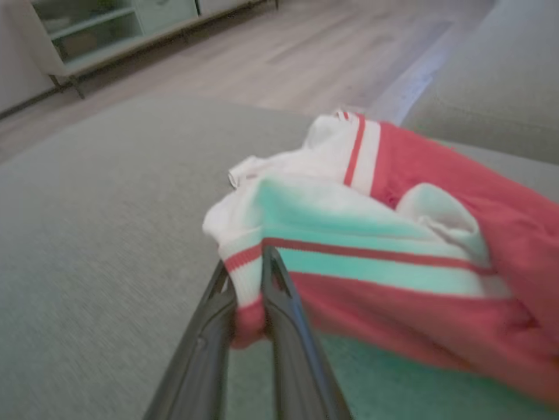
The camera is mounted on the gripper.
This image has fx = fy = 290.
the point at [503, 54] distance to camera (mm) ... 464
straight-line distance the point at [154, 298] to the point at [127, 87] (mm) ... 1880
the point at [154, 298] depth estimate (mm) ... 163
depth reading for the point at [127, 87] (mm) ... 1663
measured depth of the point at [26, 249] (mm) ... 206
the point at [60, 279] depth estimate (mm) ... 180
